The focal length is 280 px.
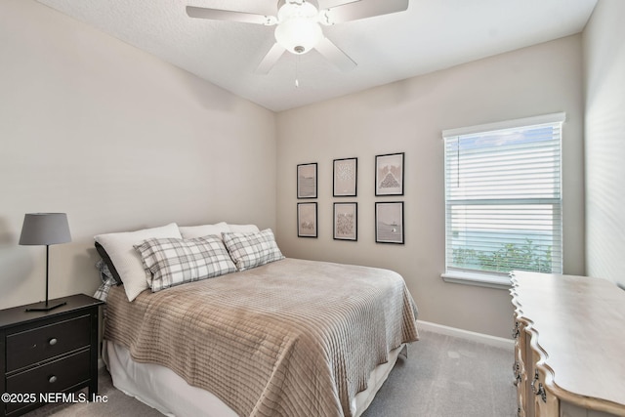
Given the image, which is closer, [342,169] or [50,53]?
[50,53]

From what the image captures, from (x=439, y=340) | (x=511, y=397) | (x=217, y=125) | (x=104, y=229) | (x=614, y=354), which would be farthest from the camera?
(x=217, y=125)

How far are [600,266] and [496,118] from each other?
1452mm

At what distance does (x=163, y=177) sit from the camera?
9.11 feet

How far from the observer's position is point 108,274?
2.21 meters

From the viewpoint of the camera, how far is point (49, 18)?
6.76 feet

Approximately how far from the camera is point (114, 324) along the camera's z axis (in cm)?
205

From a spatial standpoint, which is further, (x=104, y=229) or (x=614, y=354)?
(x=104, y=229)

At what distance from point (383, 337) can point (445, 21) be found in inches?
94.2

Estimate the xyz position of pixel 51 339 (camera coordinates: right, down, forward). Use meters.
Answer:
(-1.63, 0.82, 1.75)

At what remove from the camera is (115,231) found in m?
2.39

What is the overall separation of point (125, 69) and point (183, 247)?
1682mm

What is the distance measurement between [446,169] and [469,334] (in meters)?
1.66

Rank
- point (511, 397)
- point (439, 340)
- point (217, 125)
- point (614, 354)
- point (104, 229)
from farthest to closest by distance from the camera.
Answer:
point (217, 125)
point (439, 340)
point (104, 229)
point (511, 397)
point (614, 354)

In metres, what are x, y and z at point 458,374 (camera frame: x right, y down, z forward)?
(1.14, 1.30, 2.19)

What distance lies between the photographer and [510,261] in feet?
8.61

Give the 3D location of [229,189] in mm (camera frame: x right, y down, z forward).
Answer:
(-1027, -228, 3451)

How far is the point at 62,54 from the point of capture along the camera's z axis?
6.98 feet

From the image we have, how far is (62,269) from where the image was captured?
6.93ft

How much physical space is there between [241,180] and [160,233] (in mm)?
1427

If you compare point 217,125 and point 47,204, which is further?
point 217,125

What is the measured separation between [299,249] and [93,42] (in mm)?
3008

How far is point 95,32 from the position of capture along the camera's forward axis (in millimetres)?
2297
